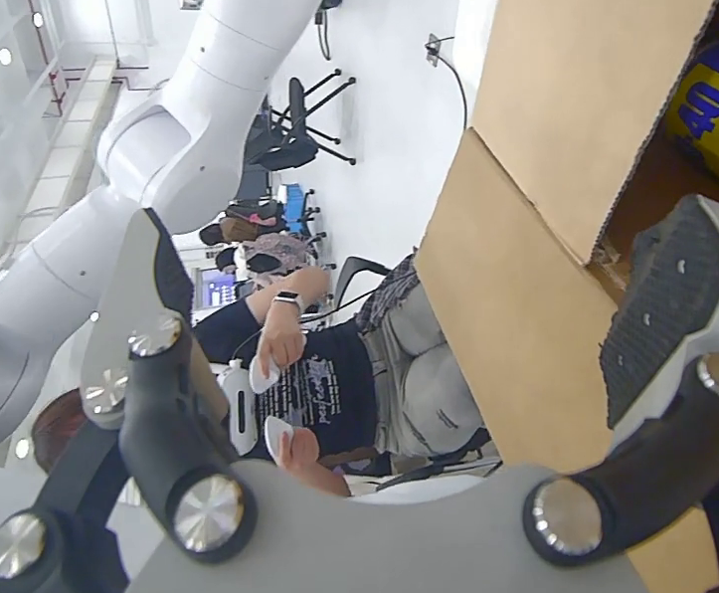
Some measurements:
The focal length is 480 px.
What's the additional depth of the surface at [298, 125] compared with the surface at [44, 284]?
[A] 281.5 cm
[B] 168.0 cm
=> A
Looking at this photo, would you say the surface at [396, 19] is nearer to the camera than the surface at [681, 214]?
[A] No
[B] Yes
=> A
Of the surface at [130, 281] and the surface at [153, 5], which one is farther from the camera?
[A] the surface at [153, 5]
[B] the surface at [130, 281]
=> A
